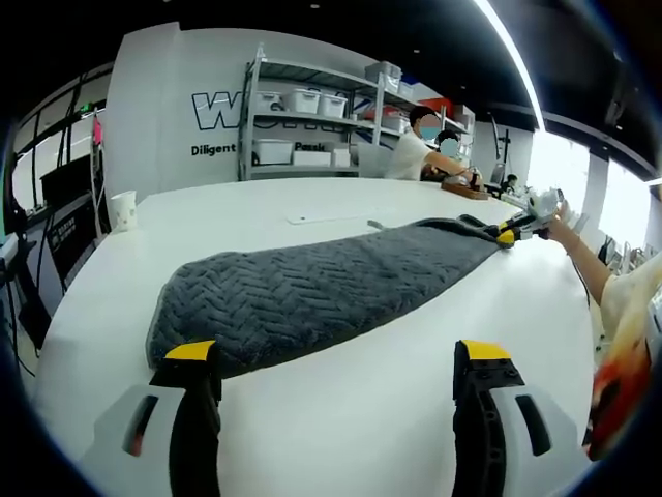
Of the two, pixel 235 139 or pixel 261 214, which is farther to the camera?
pixel 235 139

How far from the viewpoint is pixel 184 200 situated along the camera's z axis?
0.588 meters

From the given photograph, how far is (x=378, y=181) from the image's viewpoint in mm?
1173

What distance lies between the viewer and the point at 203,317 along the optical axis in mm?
161

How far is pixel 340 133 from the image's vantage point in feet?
9.214

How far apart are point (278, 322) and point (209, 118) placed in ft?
8.575

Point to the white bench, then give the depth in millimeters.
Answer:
(341, 424), 109 millimeters

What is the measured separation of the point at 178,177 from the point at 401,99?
304.6 cm

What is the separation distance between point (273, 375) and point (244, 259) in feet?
0.547

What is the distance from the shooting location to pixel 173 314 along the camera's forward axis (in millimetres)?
151

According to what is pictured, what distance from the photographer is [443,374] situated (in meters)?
0.145

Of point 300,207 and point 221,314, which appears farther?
point 300,207

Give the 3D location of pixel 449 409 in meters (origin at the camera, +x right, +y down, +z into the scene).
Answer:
(0.085, 0.120, 0.113)

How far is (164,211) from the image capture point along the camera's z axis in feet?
1.539

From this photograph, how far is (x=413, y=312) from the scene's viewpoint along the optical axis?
0.719ft

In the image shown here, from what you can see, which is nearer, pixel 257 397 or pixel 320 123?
pixel 257 397

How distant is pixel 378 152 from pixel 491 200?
1.063 m

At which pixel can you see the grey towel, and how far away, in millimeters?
(310, 290), 227 millimeters

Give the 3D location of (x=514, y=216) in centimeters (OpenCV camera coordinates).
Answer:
(45.8, -8.0, 41.8)
